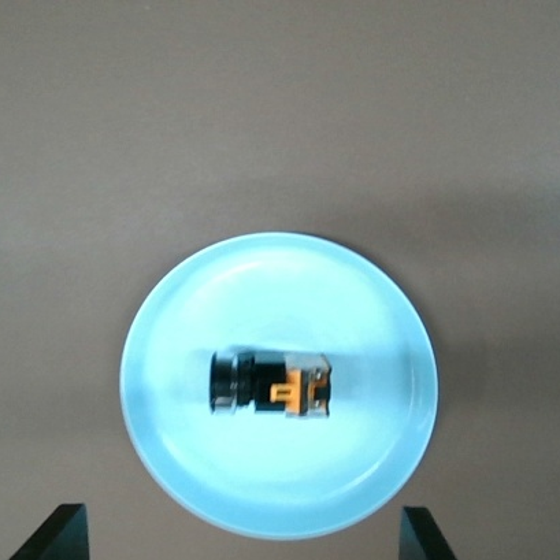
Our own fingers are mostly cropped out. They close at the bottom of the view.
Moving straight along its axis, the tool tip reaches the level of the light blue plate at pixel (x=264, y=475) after 16.8 centimetres.
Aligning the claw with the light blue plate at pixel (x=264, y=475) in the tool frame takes 0.2 centimetres to the right and 4.2 centimetres down.
